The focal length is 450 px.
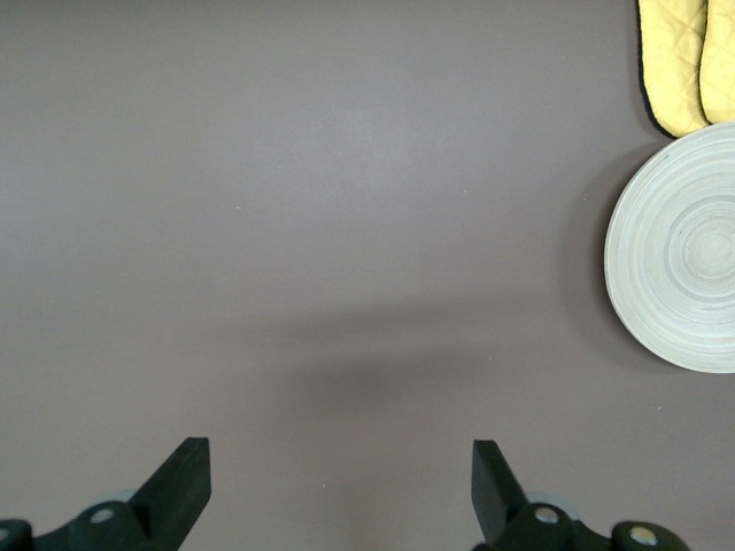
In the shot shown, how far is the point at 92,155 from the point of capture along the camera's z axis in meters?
0.541

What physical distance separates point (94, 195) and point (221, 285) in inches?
7.48

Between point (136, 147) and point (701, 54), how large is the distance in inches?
26.78

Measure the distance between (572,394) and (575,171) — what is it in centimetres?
28.6

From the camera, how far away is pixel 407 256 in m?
0.554

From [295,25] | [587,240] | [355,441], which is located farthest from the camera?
[355,441]

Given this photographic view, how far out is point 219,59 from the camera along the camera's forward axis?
52.1 centimetres

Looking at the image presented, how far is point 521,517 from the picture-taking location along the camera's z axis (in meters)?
0.106

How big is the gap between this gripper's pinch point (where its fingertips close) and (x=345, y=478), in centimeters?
48.9

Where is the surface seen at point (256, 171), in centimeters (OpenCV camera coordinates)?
(-13.9, -13.2, 54.1)

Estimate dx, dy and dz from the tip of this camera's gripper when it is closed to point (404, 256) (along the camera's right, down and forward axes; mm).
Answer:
(52, -92, 390)

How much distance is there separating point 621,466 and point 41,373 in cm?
78.9

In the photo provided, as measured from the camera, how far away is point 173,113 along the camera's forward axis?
53.1 centimetres

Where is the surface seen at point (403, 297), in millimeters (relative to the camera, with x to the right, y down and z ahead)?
(41, 22, 563)

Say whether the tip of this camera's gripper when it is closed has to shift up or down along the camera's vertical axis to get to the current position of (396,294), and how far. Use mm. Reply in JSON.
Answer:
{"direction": "up", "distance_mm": 45}

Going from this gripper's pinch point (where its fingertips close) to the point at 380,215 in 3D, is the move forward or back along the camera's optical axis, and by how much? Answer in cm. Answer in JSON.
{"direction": "forward", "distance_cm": 38.2}

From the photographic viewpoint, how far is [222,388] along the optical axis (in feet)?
1.926

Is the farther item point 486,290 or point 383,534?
point 383,534

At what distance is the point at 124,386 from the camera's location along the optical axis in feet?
1.931

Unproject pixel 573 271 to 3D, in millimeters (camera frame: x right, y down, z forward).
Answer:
(254, -11, 557)

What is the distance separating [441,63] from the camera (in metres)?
0.518

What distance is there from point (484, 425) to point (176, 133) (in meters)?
0.538

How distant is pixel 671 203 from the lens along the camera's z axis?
20.94 inches

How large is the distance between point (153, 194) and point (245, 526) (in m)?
0.467

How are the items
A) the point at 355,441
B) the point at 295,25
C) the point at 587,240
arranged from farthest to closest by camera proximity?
the point at 355,441 → the point at 587,240 → the point at 295,25

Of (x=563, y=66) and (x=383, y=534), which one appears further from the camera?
(x=383, y=534)
